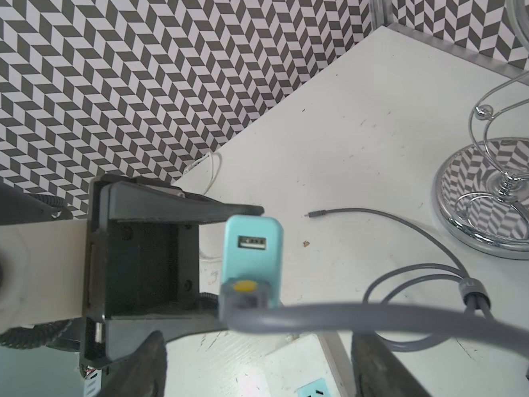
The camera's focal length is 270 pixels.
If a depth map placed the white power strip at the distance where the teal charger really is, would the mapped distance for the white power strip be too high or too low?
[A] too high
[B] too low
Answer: [A] too high
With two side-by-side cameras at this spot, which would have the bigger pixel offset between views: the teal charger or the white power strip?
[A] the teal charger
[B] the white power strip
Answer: [B] the white power strip
